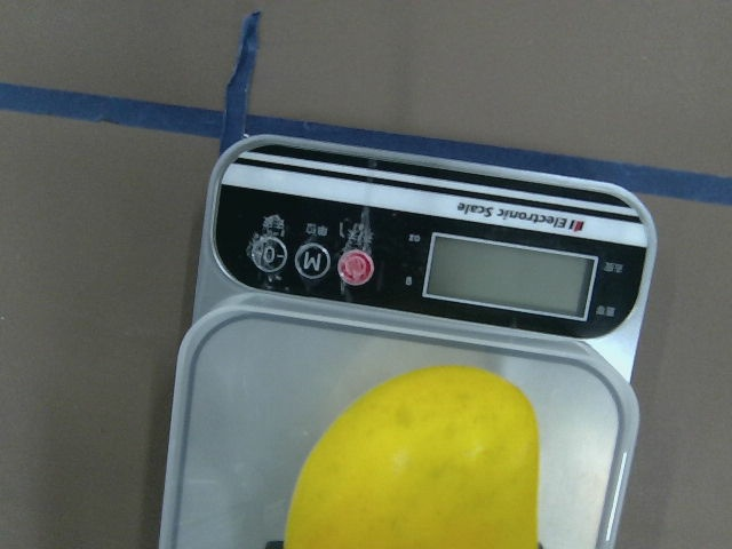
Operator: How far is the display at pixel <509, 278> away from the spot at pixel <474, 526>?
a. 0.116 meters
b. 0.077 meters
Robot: b
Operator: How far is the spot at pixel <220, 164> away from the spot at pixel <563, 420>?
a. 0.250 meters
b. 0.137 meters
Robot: b
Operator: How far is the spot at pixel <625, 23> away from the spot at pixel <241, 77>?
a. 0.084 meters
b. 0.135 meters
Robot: b
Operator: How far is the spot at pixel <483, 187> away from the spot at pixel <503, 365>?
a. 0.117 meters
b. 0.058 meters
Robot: b
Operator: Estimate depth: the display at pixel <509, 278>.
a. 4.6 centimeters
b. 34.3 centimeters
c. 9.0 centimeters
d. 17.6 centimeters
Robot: d
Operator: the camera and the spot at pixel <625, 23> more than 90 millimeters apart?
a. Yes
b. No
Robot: a
